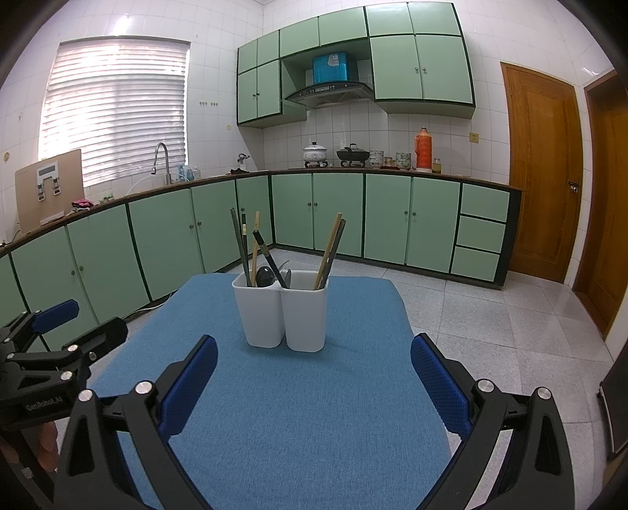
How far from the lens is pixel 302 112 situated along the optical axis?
7.094ft

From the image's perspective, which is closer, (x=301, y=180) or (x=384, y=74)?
(x=384, y=74)

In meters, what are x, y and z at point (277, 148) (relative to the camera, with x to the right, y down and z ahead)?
(-0.429, -1.419, 2.608)

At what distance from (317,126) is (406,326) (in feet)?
8.029

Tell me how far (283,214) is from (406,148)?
1327mm

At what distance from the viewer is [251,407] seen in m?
0.286

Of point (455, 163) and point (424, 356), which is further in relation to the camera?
point (455, 163)

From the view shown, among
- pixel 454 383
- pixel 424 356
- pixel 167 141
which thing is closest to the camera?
pixel 454 383

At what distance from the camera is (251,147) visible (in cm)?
251.9

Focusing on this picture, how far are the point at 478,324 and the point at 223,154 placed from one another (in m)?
2.657

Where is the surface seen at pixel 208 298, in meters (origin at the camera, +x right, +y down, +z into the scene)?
(-0.264, 0.077, 0.561)

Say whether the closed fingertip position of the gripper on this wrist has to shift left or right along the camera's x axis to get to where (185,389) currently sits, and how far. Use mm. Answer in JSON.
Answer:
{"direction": "left", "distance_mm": 48}

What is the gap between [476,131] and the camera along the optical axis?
1.504 m

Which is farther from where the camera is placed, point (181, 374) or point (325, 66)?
point (325, 66)

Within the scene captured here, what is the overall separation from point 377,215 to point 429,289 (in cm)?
67.6

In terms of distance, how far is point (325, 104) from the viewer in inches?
82.93

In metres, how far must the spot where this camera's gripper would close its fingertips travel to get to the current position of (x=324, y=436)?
0.208

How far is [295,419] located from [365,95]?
2.328m

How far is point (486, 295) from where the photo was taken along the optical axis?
55.23 inches

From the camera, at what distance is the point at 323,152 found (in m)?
2.073

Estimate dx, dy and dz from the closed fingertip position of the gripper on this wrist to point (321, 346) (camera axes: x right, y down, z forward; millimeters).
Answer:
(12, 97, 263)

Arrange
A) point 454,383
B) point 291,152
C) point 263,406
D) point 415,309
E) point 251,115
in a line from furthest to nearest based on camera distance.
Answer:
point 291,152
point 251,115
point 415,309
point 263,406
point 454,383

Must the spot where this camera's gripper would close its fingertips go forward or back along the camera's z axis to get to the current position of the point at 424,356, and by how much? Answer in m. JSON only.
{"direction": "back", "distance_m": 0.037}

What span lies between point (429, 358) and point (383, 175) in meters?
1.763

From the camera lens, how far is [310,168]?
192.7 centimetres

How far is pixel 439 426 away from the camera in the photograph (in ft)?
0.766

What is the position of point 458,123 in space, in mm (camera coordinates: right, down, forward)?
(1281, -1275, 1562)
